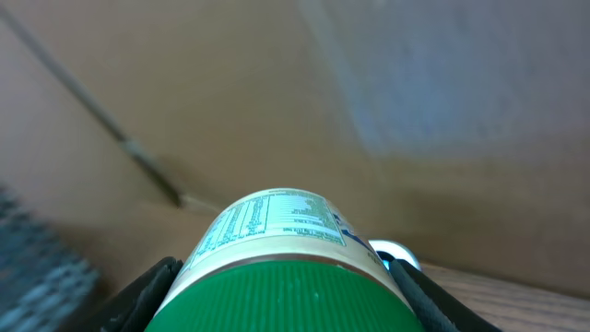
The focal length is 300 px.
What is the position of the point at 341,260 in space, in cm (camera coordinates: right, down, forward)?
(1.2, 2.3, 7.1)

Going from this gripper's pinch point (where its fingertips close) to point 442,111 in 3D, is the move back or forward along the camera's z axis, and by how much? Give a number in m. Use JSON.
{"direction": "forward", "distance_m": 0.067}

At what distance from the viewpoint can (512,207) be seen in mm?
180

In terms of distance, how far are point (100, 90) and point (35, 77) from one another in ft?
0.535

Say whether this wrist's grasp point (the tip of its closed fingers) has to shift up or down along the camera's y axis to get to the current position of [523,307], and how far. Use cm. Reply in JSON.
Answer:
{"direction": "down", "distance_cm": 6.2}

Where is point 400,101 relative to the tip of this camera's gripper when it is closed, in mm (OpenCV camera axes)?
(63, -71, 79)

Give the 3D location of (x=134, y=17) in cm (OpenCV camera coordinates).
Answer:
(-14.4, -13.4, 27.0)

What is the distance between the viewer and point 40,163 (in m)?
0.536

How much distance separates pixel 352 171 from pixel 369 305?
18.9cm

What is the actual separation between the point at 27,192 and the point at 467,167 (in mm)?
669

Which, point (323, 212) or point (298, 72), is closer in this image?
point (323, 212)

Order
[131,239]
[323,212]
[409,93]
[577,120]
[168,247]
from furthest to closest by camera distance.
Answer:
1. [131,239]
2. [168,247]
3. [409,93]
4. [577,120]
5. [323,212]

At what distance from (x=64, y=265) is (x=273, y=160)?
1.220ft

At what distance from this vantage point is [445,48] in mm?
139

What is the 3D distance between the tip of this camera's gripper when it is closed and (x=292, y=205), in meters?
0.022

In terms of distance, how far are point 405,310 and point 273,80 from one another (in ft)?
0.616

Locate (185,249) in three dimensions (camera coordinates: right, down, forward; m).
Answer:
(-0.171, 0.136, 0.476)

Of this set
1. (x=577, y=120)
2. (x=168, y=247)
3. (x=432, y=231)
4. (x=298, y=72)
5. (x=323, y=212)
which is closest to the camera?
(x=323, y=212)

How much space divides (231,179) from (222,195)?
0.278ft

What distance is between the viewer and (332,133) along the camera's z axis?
0.227 metres

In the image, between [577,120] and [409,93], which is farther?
[409,93]

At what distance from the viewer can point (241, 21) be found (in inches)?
7.85

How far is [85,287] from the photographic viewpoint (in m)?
0.458

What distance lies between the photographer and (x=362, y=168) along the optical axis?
23.6 centimetres

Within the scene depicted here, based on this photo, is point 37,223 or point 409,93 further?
point 37,223

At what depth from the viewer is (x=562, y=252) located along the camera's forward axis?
181mm

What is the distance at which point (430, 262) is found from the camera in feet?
0.869
